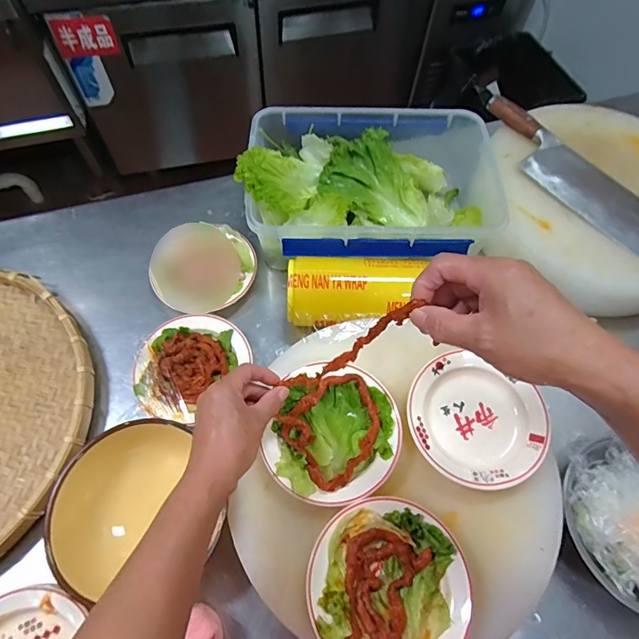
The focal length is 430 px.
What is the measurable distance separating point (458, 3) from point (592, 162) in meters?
0.958

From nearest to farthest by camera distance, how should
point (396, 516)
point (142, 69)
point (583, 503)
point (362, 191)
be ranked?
point (396, 516) → point (583, 503) → point (362, 191) → point (142, 69)

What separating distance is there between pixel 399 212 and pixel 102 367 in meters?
0.481

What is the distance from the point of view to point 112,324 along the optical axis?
63.3 cm

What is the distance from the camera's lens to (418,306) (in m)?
0.316

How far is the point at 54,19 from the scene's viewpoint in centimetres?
99.3

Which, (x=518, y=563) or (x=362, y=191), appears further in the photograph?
(x=362, y=191)

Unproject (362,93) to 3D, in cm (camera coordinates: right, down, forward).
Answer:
(18.3, -96.7, 186.1)

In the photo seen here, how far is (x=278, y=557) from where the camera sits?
44.8 centimetres

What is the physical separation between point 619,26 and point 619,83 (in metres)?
0.182

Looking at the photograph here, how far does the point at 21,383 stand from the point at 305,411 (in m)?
0.399

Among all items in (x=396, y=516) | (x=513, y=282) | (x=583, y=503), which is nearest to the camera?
(x=513, y=282)

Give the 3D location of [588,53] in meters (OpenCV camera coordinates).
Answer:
(0.911, -0.903, 1.472)

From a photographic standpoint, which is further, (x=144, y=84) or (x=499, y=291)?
(x=144, y=84)

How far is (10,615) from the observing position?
0.439 metres

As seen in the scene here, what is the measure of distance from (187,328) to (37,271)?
259 mm

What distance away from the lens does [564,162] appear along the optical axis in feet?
2.242

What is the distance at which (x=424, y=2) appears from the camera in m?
1.237

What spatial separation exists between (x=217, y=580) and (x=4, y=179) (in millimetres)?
1596

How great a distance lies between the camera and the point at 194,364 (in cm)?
59.0

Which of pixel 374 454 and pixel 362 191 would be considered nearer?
pixel 374 454

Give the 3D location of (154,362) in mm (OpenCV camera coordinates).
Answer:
(-219, 57, 576)

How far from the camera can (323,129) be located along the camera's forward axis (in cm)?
68.5
